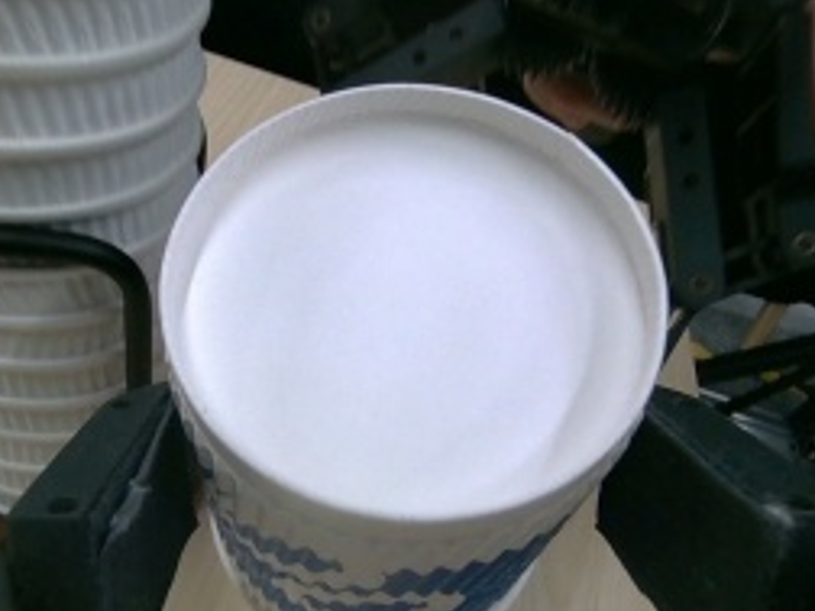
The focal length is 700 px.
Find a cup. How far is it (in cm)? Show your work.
Position in the image: (412, 292)
Edge pixels: (188, 428), (666, 298)
Apparent span = √((666 − 188)² + (428 − 298)²) = 495 px
Actual span ≈ 5.3 cm
Distance from the camera = focal length × actual span ÷ apparent span = 700 × 5.3 ÷ 495 = 7.5 cm
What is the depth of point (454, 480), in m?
0.071
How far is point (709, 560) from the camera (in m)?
0.077
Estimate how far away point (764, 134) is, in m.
0.153
